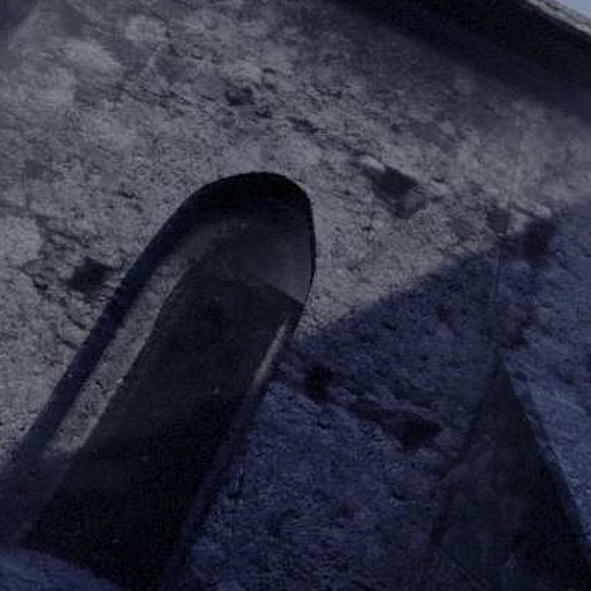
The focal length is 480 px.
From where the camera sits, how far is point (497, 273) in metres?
3.06

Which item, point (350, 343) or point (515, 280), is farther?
point (515, 280)

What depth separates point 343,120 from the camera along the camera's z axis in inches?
129

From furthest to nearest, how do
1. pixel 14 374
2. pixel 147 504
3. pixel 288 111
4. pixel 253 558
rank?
1. pixel 288 111
2. pixel 147 504
3. pixel 14 374
4. pixel 253 558

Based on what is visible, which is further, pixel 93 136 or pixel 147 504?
pixel 93 136

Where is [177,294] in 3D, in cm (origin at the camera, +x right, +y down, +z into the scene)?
(-77, 0, 319)

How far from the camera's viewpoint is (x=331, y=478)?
8.54 feet

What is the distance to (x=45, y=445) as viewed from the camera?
2841 mm

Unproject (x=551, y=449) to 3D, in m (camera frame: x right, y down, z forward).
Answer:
(1.12, 0.68, 2.00)

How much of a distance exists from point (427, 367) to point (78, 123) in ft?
8.56

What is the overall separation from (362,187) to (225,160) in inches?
35.2

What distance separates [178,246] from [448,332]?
185cm

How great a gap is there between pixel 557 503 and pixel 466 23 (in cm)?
333

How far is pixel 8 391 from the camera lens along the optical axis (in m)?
2.60

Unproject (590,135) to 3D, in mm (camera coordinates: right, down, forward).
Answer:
(2132, -1143, 3450)

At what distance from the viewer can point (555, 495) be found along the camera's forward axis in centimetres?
171

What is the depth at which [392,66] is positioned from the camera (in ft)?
11.3

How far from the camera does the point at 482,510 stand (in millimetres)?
2151

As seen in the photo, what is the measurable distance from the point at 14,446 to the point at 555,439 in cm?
270

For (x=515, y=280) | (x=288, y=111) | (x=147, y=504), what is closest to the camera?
(x=147, y=504)

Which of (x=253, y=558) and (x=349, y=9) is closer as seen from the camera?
(x=253, y=558)

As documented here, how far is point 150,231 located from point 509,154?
246 cm

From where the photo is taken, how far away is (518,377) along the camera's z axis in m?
2.61
